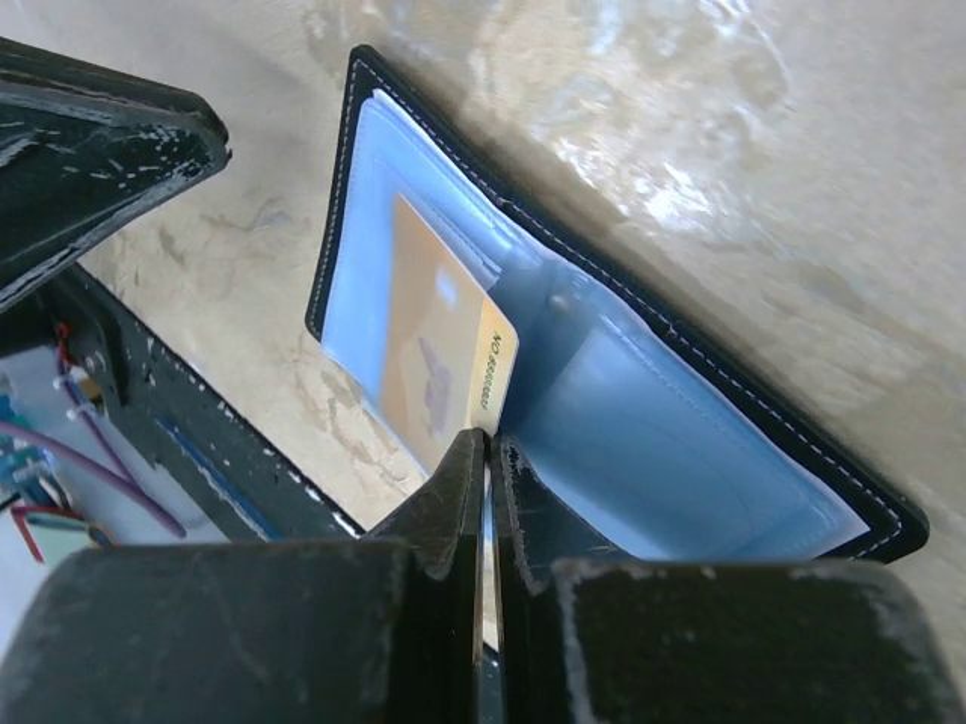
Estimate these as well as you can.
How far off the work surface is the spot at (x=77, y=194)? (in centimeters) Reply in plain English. Relative to the work surface, the height of the spot at (x=77, y=194) is 6.4cm.
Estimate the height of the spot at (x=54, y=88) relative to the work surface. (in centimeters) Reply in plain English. The spot at (x=54, y=88) is 6.4cm above the work surface.
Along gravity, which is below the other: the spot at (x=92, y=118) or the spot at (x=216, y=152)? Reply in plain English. Of the spot at (x=92, y=118) and the spot at (x=216, y=152), the spot at (x=216, y=152) is lower.
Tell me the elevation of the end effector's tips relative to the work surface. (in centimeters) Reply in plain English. The tool tip's height over the work surface is 1.7cm.
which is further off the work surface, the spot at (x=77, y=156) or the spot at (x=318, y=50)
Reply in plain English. The one that's higher is the spot at (x=77, y=156).
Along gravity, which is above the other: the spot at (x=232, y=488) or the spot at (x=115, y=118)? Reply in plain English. Of the spot at (x=232, y=488) and the spot at (x=115, y=118), the spot at (x=115, y=118) is higher.
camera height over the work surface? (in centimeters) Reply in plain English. The camera is 11.2cm above the work surface.
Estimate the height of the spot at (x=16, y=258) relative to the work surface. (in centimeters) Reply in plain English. The spot at (x=16, y=258) is 7.7cm above the work surface.
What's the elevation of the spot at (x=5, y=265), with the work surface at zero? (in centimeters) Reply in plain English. Measured up from the work surface, the spot at (x=5, y=265) is at 7.9cm.
